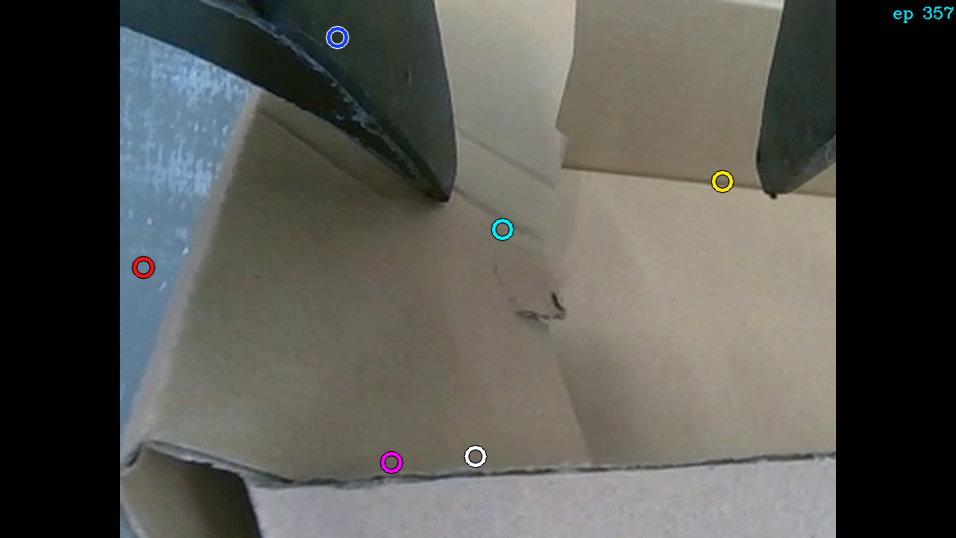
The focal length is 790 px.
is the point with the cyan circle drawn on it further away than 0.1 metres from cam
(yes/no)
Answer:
yes
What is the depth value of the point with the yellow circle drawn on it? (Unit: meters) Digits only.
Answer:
0.245
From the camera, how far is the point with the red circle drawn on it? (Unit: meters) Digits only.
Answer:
0.242
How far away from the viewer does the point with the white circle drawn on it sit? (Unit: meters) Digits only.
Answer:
0.104
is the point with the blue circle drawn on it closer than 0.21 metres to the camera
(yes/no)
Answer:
yes
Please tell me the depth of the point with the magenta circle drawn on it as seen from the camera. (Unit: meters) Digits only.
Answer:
0.099
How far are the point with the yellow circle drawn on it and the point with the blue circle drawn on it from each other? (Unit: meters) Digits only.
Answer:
0.182
